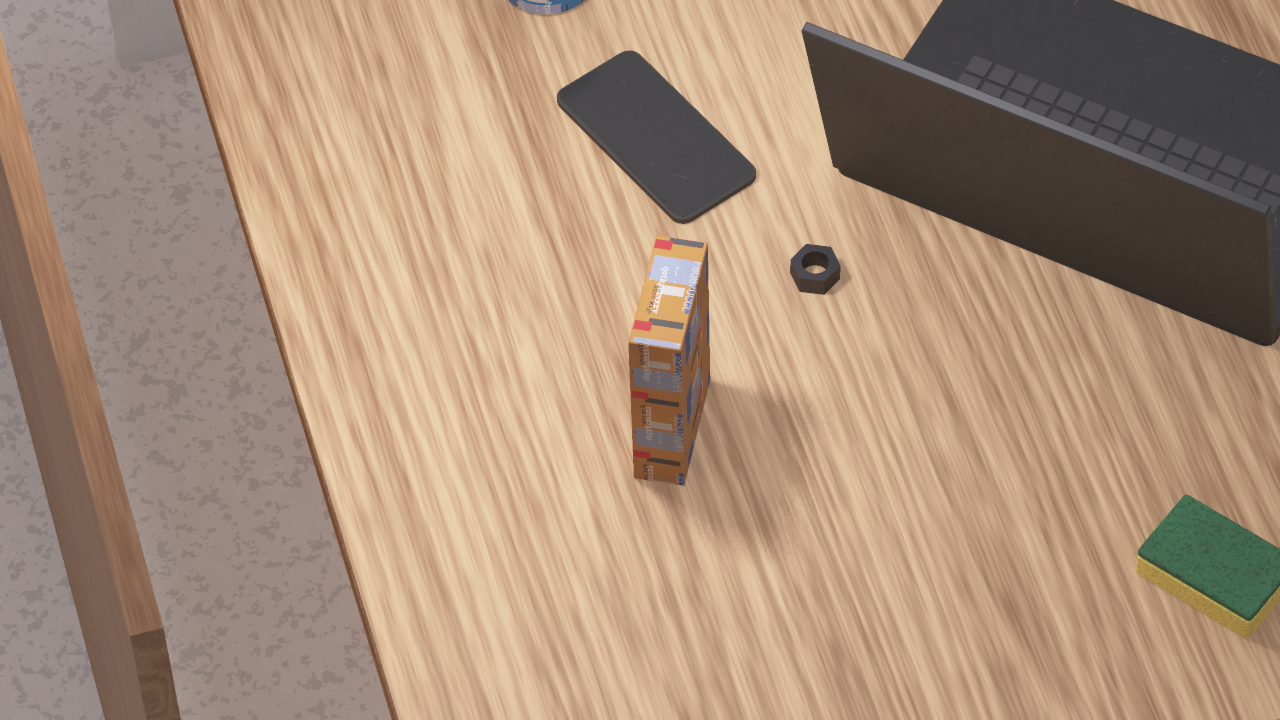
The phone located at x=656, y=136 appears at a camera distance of 3.5 meters.
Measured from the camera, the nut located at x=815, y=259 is 3.4 meters away.
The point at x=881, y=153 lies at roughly 3.4 meters from the camera.
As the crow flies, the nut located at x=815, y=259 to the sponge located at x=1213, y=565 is 0.4 meters.
